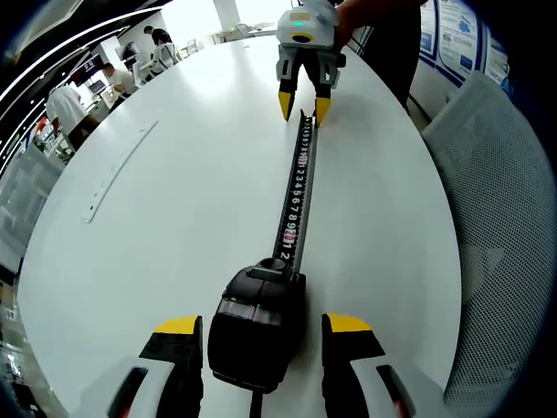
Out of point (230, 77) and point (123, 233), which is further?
point (230, 77)

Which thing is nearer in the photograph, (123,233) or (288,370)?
(288,370)

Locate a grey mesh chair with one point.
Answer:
[500, 220]

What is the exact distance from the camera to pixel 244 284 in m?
0.100

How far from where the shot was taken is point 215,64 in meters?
0.621

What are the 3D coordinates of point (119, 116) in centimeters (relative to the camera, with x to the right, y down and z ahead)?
(-64.3, -39.8, 52.6)

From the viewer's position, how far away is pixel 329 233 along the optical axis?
182mm

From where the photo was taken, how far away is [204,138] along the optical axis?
29.0 cm

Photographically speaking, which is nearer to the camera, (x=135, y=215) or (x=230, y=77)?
(x=135, y=215)

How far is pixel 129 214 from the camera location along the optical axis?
0.734 feet

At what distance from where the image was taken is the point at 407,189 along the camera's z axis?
0.657ft

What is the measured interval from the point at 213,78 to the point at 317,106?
0.430 m

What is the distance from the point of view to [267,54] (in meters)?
0.607

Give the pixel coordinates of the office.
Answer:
[90, 92]

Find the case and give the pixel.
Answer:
(258, 329)

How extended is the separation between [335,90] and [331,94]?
1.01 inches

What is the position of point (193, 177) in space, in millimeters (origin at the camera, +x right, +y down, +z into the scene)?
(-115, -44, 242)

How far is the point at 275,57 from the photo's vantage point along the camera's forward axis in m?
0.554

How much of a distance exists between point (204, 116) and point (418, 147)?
39.3cm

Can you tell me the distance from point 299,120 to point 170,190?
0.219 m
